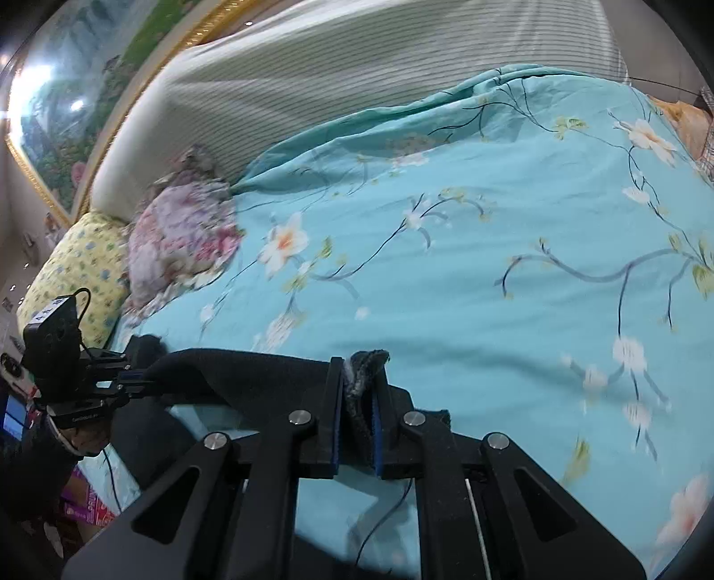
Q1. What's the distance to pixel <473, 153> from the camera position? (in inches) Round it. Just the number.
A1. 12

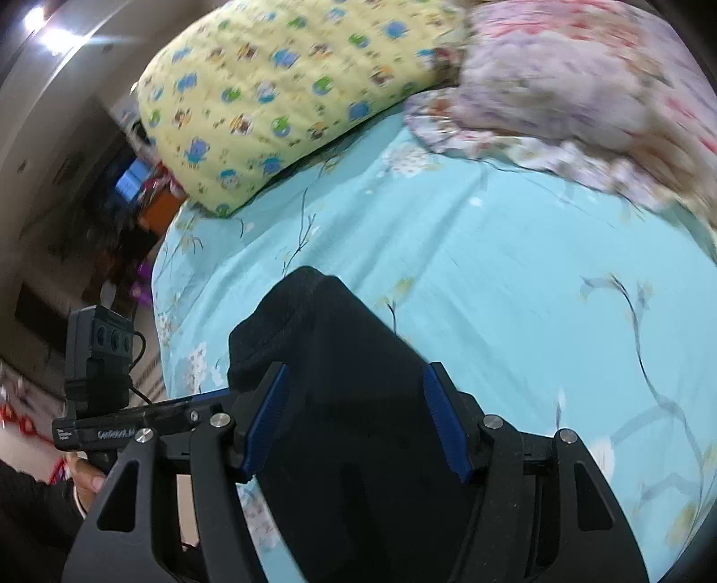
Q2. What's the distance to pixel <433, 503> from the camera position? (in inches) Round it. Just the number.
A2. 5

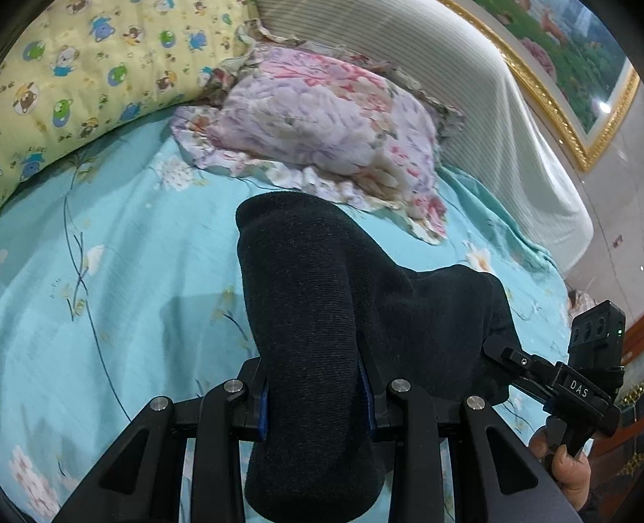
Q3. What's the distance to pixel <328, 132> from the camera position? (in inches) Round it. Just the number.
A3. 12

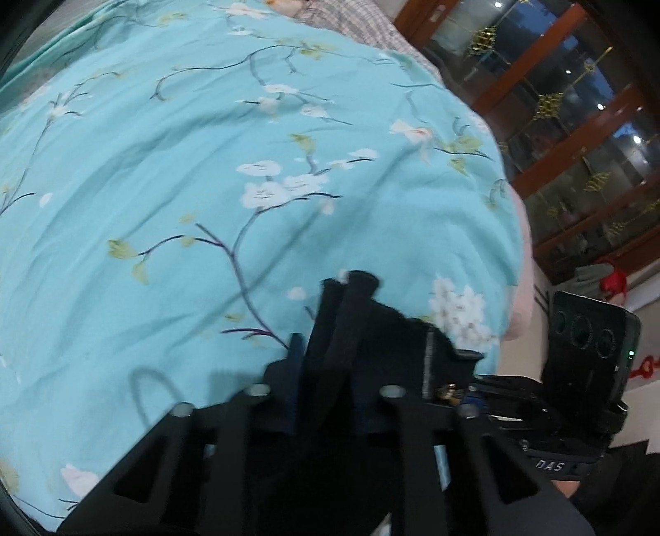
Q4. What's the distance to pixel <445, 154> from the camera position? (in inches) Round it. Just the number.
A4. 9

